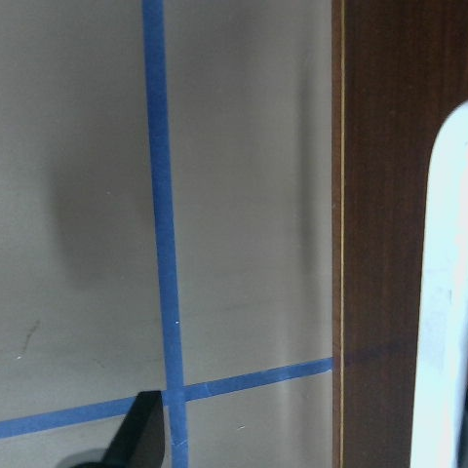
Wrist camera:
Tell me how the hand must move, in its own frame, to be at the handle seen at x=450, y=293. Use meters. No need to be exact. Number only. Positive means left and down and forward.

[-0.04, -0.05, -0.04]

